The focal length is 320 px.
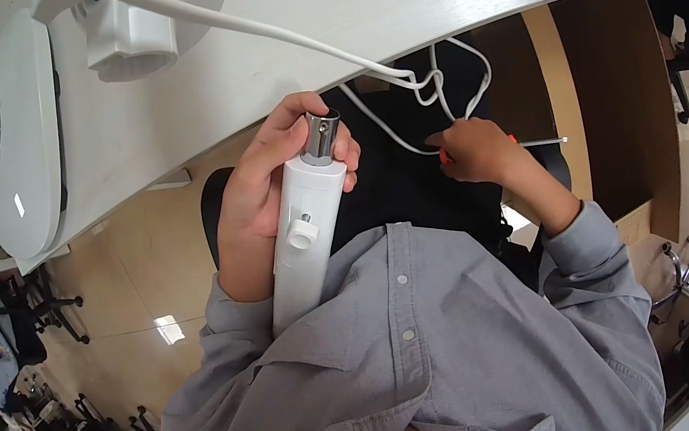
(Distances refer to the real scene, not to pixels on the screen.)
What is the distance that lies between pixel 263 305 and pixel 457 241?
247mm

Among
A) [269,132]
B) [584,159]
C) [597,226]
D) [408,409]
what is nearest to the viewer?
[408,409]

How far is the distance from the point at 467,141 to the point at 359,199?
186mm

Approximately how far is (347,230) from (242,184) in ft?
0.71

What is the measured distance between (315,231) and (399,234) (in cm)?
17.4

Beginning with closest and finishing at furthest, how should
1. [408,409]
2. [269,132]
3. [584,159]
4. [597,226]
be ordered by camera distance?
[408,409] < [269,132] < [597,226] < [584,159]

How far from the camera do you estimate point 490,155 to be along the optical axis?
31.9 cm

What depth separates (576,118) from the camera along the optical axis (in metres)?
0.43

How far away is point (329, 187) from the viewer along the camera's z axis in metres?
0.23

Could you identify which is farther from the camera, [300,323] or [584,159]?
[584,159]

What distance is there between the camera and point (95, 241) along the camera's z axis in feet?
4.02

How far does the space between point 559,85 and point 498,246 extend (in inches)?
11.46

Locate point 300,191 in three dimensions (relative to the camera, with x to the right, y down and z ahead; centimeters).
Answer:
(-3.2, -1.8, 23.1)

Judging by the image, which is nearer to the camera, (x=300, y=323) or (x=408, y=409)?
(x=408, y=409)

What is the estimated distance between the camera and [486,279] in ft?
1.09

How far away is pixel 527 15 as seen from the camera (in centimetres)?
36.9

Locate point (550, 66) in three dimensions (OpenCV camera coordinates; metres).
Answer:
(0.344, -0.232, 0.394)

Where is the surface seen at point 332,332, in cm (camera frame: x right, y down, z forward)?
(-1.1, 10.8, 27.6)

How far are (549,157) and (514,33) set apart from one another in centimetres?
28.3

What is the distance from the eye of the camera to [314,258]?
10.62 inches

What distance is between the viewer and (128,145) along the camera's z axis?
269mm

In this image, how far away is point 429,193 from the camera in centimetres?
47.5
